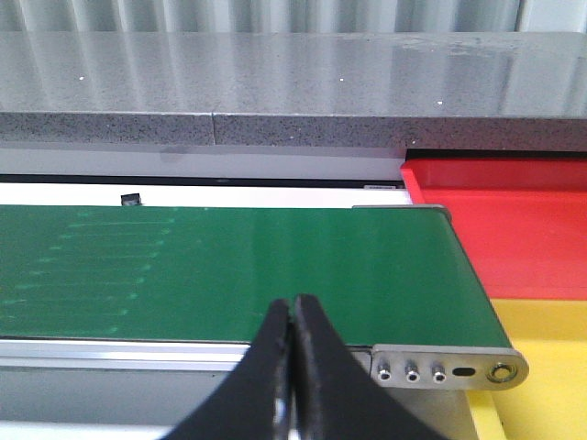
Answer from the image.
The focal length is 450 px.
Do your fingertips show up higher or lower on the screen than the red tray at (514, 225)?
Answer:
Lower
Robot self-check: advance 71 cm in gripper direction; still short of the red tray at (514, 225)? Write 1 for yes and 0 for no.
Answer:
0
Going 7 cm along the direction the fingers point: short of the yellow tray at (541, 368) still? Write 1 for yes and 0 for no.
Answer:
1
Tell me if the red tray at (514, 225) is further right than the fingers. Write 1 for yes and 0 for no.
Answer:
1
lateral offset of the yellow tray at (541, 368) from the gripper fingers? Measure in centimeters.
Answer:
Right 16.6 cm
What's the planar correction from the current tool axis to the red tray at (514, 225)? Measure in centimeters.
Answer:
Right 22.8 cm; down 11.1 cm
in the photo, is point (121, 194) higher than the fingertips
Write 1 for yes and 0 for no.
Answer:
1
